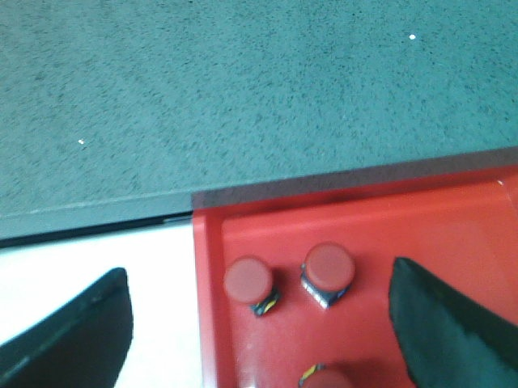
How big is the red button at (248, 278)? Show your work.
True span ~ 3.5 cm
Edge pixels: (248, 256), (248, 304)
Span in the image = 304 - 256 = 48 px
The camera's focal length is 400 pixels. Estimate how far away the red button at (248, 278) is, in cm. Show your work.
Distance from the camera = focal length * true span / span in the image = 400 * 3.5 / 48 = 29.2 cm
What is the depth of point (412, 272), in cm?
10.3
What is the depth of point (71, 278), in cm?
39.8
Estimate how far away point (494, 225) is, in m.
0.380
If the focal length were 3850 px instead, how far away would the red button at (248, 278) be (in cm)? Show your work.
Distance from the camera = focal length * true span / span in the image = 3850 * 3.5 / 48 = 280.7 cm
